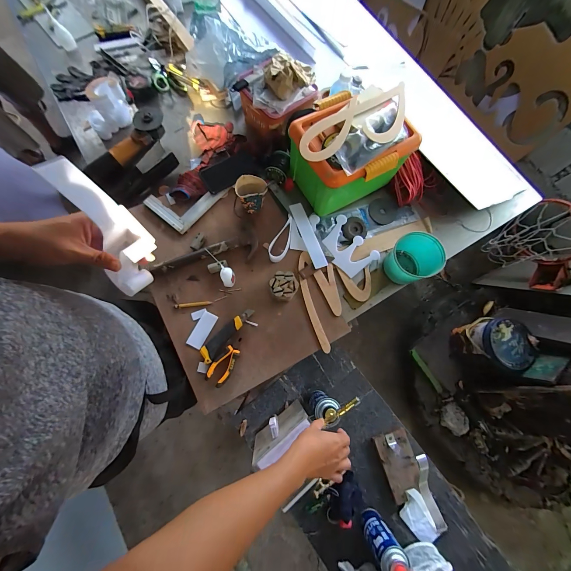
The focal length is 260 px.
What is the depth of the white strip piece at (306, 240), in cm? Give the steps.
Edges: (293, 204), (321, 268)
Actual span ~ 20.1 cm
Apparent span = sqrt((321 - 293)**2 + (268 - 204)**2) = 70 px
Distance = focal length * actual span / apparent span = 260 * 20.1 / 70 = 74.7 cm
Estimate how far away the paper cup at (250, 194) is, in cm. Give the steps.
Edges: (250, 174), (250, 213)
Actual span ~ 10.9 cm
Apparent span = 213 - 174 = 39 px
Distance = focal length * actual span / apparent span = 260 * 10.9 / 39 = 72.7 cm
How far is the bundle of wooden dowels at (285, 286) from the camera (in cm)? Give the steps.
Edges: (286, 271), (286, 302)
Actual span ~ 8.0 cm
Apparent span = 302 - 271 = 31 px
Distance = focal length * actual span / apparent span = 260 * 8.0 / 31 = 67.1 cm
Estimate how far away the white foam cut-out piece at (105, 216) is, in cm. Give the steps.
Edges: (61, 156), (149, 284)
Actual span ~ 21.6 cm
Apparent span = sqrt((149 - 61)**2 + (284 - 156)**2) = 155 px
Distance = focal length * actual span / apparent span = 260 * 21.6 / 155 = 36.2 cm
